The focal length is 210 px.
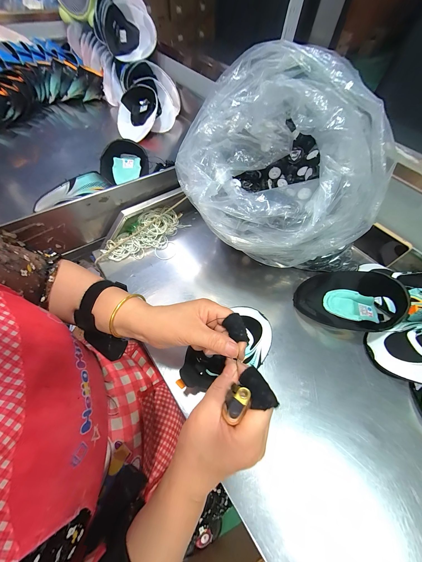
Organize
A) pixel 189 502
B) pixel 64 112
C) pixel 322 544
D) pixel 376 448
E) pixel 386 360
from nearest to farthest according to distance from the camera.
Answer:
pixel 189 502
pixel 322 544
pixel 376 448
pixel 386 360
pixel 64 112

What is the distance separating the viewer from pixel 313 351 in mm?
383

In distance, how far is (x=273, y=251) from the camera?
1.132 feet

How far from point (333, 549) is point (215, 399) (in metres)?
0.272

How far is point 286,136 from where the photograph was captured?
33.7 cm

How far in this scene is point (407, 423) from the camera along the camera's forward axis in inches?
12.87

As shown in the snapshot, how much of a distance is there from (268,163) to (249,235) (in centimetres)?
14.0

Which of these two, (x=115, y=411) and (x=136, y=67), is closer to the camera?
(x=115, y=411)

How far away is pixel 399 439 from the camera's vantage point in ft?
1.036

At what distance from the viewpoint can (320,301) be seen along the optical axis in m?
0.417

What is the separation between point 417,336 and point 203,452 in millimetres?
397

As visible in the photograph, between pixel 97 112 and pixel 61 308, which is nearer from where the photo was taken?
pixel 61 308

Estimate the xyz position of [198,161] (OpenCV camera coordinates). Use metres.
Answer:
(-0.019, -0.183, 0.322)

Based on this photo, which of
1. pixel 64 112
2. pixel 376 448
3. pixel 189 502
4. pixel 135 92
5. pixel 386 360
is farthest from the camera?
pixel 64 112

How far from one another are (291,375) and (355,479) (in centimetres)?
14.7

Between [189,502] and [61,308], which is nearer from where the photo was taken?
[189,502]

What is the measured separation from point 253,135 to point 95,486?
50.8 cm

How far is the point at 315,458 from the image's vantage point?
0.996 ft

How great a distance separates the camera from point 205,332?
0.237 m

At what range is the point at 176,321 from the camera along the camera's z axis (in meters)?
0.241

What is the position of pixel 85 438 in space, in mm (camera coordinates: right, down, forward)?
(-129, 162, 216)

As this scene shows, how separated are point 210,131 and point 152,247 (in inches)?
10.22

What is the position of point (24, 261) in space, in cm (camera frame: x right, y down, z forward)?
(-23.8, -2.5, 26.9)
